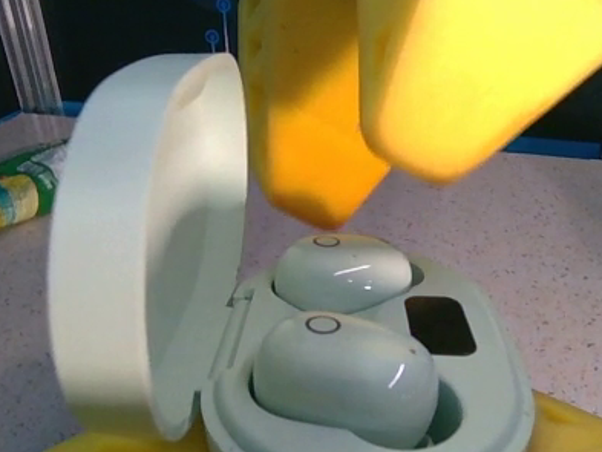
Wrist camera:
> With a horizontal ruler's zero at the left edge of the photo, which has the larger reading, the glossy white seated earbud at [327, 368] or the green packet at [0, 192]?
the glossy white seated earbud
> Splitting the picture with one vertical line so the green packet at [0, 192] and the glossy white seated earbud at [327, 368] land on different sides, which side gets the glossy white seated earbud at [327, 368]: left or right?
right
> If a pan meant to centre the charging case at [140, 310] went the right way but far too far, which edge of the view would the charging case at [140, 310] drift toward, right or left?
right
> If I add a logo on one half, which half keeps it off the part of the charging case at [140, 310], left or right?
right
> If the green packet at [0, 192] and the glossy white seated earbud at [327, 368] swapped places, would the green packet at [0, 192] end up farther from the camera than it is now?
no
